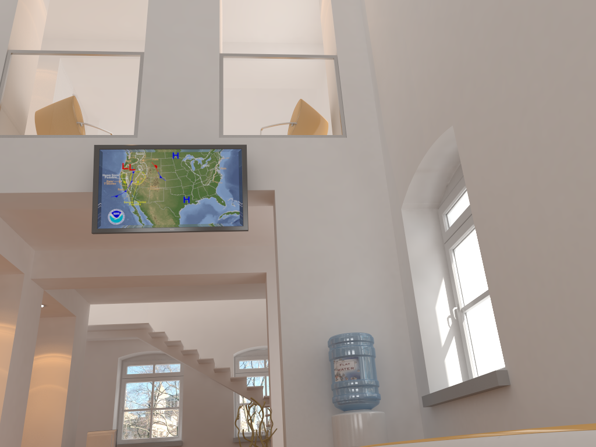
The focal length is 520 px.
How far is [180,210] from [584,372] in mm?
3484

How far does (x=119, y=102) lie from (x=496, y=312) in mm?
4155

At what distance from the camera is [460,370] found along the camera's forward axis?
4.13 m

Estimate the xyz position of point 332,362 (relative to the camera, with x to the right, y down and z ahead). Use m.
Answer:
(0.27, 1.10, 4.07)

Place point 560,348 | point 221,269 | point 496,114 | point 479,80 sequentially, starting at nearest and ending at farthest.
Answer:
point 560,348
point 496,114
point 479,80
point 221,269

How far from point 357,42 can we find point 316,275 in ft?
9.34

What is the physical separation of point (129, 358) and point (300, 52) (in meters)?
6.99

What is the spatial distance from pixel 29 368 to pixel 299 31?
6436 millimetres

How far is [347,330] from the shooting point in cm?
450

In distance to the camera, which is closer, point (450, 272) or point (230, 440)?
point (450, 272)

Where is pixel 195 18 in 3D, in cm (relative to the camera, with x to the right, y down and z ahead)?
(-116, -230, 581)

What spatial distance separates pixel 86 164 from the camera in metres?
4.93

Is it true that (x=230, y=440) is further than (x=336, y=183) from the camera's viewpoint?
Yes

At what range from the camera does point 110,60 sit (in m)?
5.49

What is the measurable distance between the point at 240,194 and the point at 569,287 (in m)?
3.10

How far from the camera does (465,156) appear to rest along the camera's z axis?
331 centimetres

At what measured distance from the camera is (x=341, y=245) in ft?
15.8

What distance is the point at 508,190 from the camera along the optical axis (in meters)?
2.78

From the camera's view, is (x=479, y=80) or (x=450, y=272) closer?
(x=479, y=80)

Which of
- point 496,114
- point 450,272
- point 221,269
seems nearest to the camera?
point 496,114

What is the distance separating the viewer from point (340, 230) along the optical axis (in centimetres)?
488

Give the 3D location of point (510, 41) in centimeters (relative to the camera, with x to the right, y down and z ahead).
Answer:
(113, -97, 274)

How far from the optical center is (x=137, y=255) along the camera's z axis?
716cm
